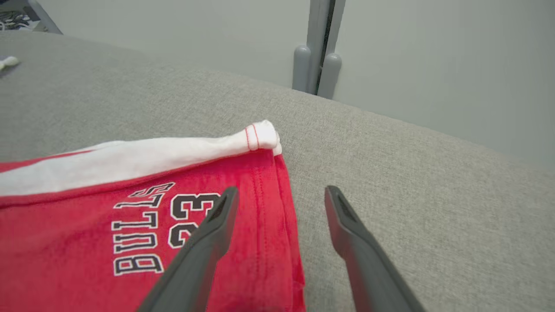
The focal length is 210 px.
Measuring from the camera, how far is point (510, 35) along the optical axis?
322mm

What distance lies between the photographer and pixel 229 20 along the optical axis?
0.50 m

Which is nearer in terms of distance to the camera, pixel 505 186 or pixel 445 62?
pixel 505 186

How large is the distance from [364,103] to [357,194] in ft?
1.41

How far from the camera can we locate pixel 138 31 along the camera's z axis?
0.63 meters

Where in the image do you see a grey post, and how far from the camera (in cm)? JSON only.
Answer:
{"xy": [318, 47], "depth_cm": 47.4}

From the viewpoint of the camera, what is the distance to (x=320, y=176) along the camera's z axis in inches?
7.35

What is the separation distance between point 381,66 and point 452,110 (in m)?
0.19

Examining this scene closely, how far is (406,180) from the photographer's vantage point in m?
0.19

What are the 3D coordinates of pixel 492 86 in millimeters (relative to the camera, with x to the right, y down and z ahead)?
(417, -136, 394)

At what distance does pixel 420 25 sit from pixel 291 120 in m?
0.34

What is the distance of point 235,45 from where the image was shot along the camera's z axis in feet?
1.78

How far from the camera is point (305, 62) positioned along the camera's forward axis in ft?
1.66

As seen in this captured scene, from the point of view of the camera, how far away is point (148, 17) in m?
0.57

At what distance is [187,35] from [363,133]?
56.8 cm

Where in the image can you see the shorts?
(86,225)

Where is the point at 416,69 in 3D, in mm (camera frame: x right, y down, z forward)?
(284, -179, 427)

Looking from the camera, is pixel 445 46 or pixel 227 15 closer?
pixel 445 46

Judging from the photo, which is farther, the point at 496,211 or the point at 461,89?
the point at 461,89
